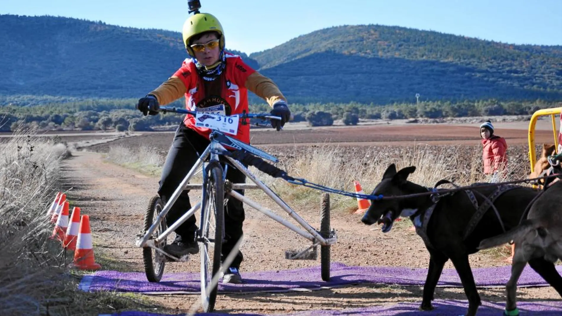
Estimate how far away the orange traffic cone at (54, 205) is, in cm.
994.1
